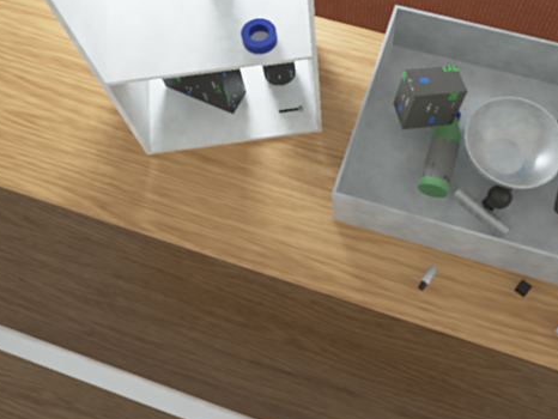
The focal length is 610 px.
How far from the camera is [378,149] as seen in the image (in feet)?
3.720

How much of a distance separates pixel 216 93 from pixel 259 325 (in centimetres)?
86.4

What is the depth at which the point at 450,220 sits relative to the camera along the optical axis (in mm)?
1071

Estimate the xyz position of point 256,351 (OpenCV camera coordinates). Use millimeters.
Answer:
(-60, 399, 1775)

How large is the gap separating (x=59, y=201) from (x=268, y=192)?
1.269 feet

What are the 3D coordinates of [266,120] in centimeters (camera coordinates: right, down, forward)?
(-2.4, -17.2, 117.2)

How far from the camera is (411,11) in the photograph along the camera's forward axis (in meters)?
1.100

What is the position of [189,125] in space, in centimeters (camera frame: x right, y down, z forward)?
(-17.1, -16.4, 118.3)

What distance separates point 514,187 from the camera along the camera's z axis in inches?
38.49

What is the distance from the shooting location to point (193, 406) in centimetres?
73.8

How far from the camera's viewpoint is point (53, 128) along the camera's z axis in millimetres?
1219

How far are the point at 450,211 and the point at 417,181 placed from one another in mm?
82

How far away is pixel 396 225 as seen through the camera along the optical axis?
1018mm

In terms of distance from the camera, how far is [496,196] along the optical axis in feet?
3.320

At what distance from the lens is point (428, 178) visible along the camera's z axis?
3.444ft
